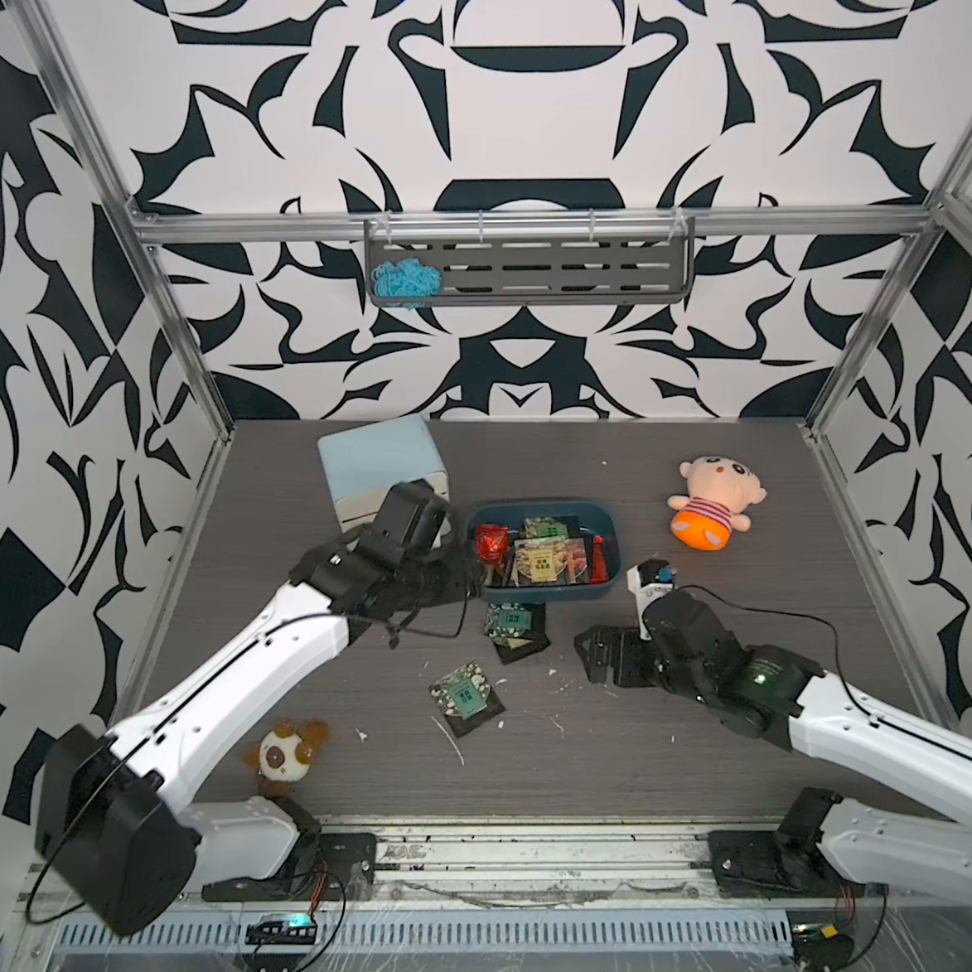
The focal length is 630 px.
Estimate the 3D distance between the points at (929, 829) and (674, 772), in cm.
31.6
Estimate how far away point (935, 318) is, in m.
0.948
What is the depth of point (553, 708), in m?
0.880
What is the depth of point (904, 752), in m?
0.491
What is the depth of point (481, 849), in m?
0.772
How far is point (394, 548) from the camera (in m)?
0.591
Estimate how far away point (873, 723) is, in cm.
51.3
